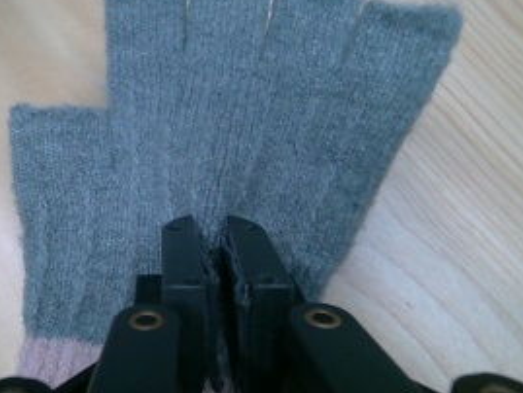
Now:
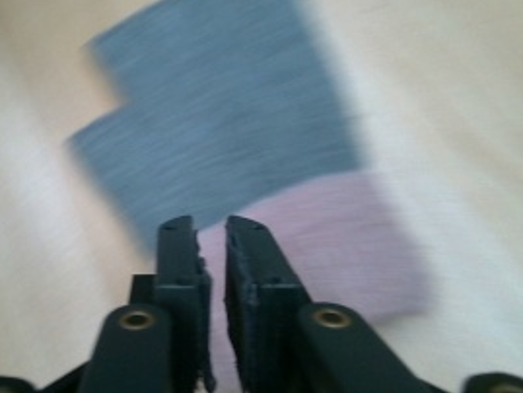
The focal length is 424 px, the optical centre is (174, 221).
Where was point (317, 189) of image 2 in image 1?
hidden
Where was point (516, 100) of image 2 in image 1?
[389, 201]
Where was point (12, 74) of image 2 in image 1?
out of view
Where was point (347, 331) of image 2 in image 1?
on the gripper
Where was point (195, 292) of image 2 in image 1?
on the gripper
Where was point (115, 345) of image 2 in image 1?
on the gripper
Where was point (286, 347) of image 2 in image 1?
on the gripper
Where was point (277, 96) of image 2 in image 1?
[124, 223]
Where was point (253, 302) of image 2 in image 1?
on the gripper
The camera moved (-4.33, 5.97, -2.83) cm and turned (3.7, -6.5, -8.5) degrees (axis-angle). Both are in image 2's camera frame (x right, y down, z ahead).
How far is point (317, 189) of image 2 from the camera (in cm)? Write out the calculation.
In image 1: hidden, so can't triangulate
Depth ~ 14.8 cm
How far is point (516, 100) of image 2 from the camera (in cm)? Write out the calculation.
In image 1: (389, 201)
Lens distortion: small
Corrected for the turn = (389, 201) rotated by (-3.7, 6.5, 8.5) degrees = (452, 266)
Parallax in y = 266 - 100 = 166 px
Pixels from centre = 266 - 221 = 45 px
Depth = (focal length * move down - pixels from centre * move ahead) / parallax = (424 * 5.97 - 45 * (-2.83)) / 166 = (2531.28 - (-127.35)) / 166 = 2658.63 / 166 = 16.0 cm
